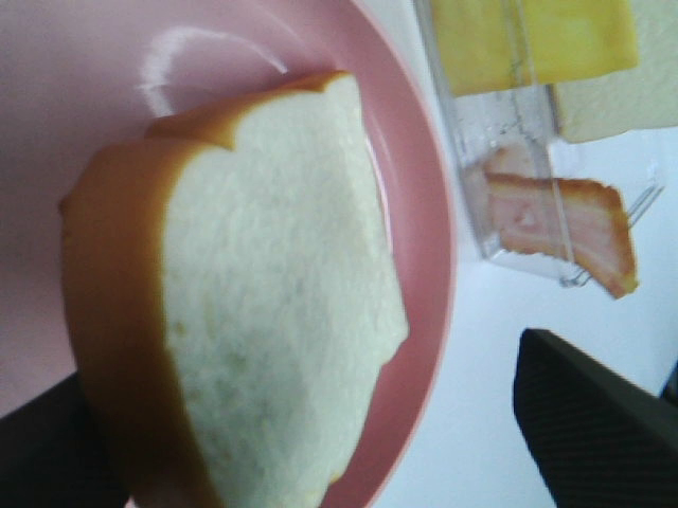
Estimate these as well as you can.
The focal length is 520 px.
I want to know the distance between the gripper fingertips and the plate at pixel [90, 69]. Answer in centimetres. 10.7
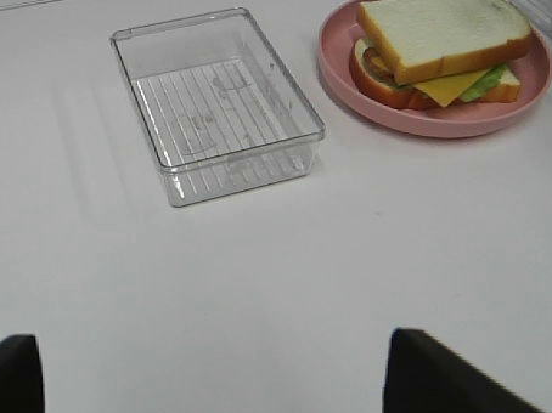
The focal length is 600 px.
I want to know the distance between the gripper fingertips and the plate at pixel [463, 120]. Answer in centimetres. 44.6
